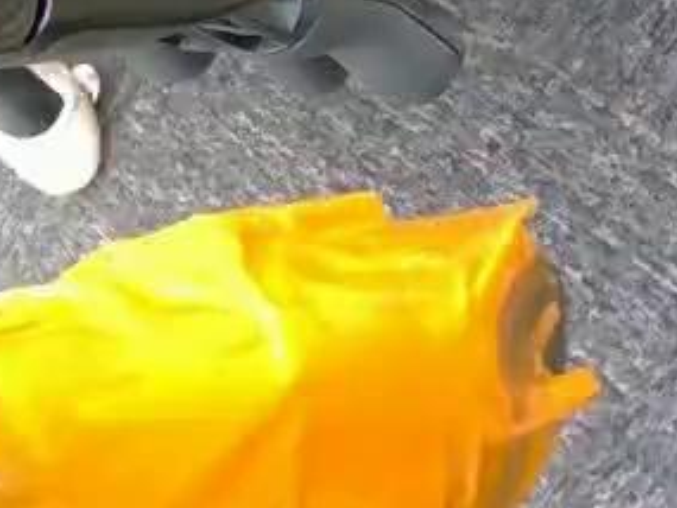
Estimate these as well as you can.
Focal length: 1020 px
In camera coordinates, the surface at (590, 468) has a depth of 65cm.
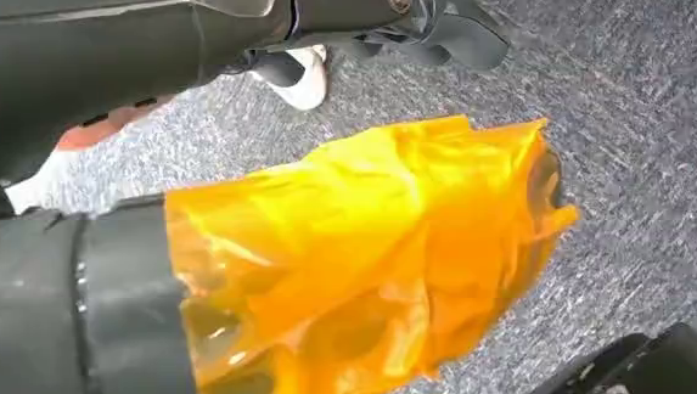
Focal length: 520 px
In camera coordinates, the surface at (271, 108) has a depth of 103cm.
